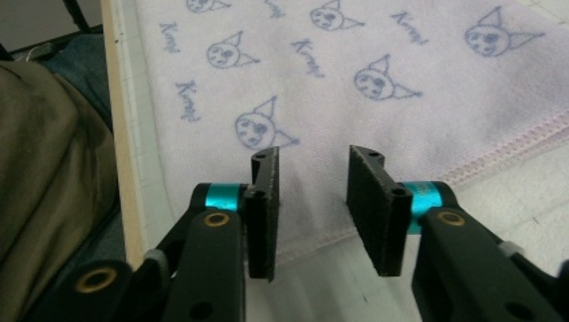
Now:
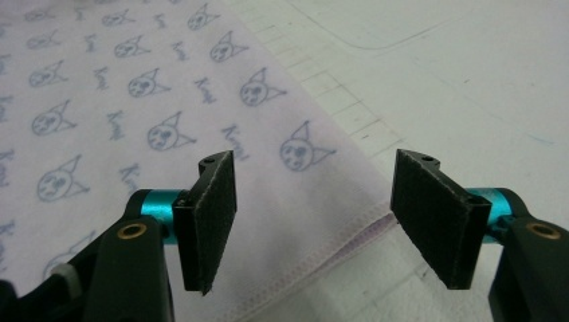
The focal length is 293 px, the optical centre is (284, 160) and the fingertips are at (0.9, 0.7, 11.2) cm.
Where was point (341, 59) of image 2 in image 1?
out of view
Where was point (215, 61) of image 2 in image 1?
out of view
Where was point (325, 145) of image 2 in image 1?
[527, 29]
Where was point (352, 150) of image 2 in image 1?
[566, 33]
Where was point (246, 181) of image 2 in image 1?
[430, 63]
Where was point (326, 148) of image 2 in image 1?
[529, 32]
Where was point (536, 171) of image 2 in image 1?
out of view
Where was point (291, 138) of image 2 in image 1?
[478, 25]
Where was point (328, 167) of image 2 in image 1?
[534, 49]
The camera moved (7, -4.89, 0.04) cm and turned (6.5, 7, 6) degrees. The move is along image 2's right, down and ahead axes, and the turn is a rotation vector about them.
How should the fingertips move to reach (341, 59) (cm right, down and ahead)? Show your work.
In image 1: out of view, so can't triangulate
Depth by eye ~ 21.3 cm
Right of the camera = (x - centre x) * depth / focal length = (341 - 284) * 21.3 / 293 = 4.1 cm
Down from the camera = (y - centre y) * depth / focal length = (59 - 160) * 21.3 / 293 = -7.3 cm
Offset = (right, down, depth) - fingertips = (4.1, -7.3, 21.3) - (0.9, 0.7, 11.2) = (3.2, -8.0, 10.1) cm
Between the fingers? no
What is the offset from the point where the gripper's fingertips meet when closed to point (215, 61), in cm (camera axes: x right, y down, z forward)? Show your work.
In image 1: out of view, so can't triangulate
Depth by eye ~ 21.6 cm
Right of the camera = (x - centre x) * depth / focal length = (215 - 284) * 21.6 / 293 = -5.1 cm
Down from the camera = (y - centre y) * depth / focal length = (61 - 160) * 21.6 / 293 = -7.3 cm
Offset = (right, down, depth) - fingertips = (-5.1, -7.3, 21.6) - (0.9, 0.7, 11.2) = (-6.0, -8.0, 10.4) cm
Between the fingers? no
